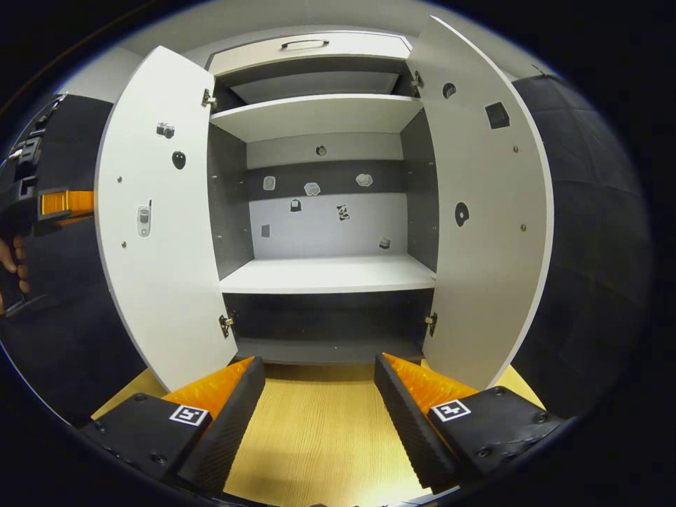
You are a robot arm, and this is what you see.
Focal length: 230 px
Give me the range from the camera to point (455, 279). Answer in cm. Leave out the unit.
36.0
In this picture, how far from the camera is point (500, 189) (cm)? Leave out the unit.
22.2
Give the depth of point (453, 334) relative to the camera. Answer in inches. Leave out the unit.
14.0
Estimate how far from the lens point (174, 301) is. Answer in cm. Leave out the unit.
31.0
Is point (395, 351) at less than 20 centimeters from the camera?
no
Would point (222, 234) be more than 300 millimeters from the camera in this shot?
yes
